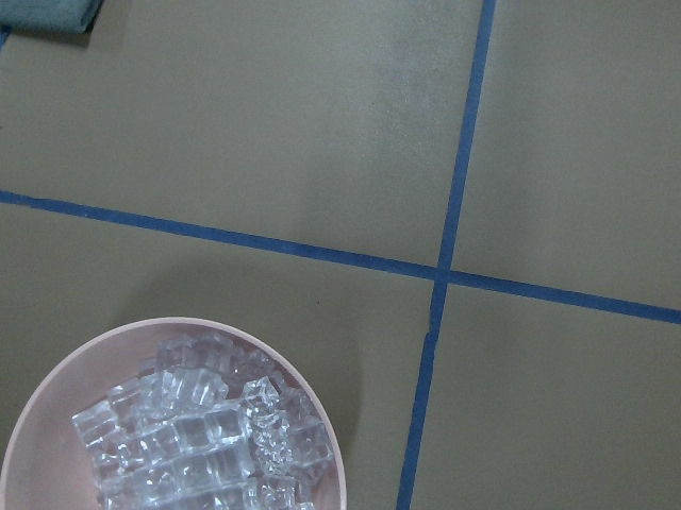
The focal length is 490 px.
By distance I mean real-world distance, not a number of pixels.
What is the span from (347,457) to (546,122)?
299 millimetres

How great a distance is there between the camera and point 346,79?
0.399m

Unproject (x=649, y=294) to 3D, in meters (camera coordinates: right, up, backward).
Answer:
(0.228, -0.031, -0.364)

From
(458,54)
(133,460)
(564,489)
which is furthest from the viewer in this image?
(458,54)

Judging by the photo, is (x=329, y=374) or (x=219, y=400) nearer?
(x=219, y=400)

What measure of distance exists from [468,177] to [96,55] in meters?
0.328

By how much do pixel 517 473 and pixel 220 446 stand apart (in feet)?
0.698

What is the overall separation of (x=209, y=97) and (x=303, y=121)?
0.082 m

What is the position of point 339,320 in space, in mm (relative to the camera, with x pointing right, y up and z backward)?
(-1, -52, -378)

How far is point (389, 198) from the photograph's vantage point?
38.6 cm

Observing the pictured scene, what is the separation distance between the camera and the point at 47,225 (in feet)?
1.322

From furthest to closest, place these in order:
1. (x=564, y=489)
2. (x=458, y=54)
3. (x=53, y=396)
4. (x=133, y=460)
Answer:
(x=458, y=54) > (x=564, y=489) > (x=133, y=460) > (x=53, y=396)

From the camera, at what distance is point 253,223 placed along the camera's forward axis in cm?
39.1

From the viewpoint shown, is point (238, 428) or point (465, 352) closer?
point (238, 428)

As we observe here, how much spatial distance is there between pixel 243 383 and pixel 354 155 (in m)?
0.192

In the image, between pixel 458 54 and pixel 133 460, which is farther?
pixel 458 54

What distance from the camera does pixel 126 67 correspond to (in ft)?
1.357

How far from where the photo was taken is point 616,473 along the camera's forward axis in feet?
1.157

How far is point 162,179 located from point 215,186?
0.045 meters

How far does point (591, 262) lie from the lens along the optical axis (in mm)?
370

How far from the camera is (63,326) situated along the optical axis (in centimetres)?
39.3

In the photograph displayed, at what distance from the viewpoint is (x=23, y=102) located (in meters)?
0.416

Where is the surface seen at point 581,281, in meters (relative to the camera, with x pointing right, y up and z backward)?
(0.180, -0.021, -0.369)
